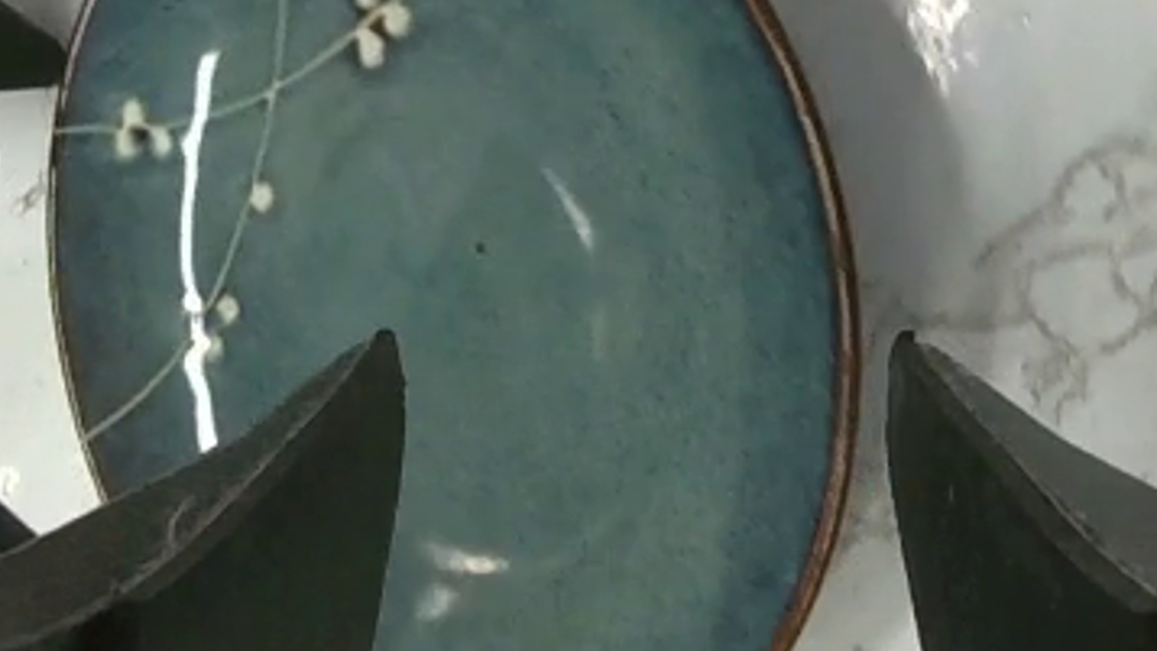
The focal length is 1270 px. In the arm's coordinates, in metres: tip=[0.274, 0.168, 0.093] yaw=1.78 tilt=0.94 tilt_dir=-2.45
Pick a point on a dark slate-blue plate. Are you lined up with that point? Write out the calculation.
Dark slate-blue plate: pixel (533, 153)
Spot straight below the gripper: (845, 309)
Offset right in the image ≈ -0.073 m
Offset up in the image ≈ 0.023 m
Image right, in the arm's axes = (cos(yaw), sin(yaw)) = (cos(1.78), sin(1.78)) = (-0.208, 0.978)
Image up, in the arm's axes = (-sin(yaw), cos(yaw)) = (-0.978, -0.208)
Move = offset right × image right + offset up × image up = -0.073 × (-0.208, 0.978) + 0.023 × (-0.978, -0.208) = (-0.007, -0.076) m
Target = tip + move = (0.274, 0.168) + (-0.007, -0.076) = (0.267, 0.092) m
Length of the move = √((-0.007)² + (-0.076)²) = 0.076 m
Lined up (within 0.02 m)? 0.076 ≥ 0.02, so no
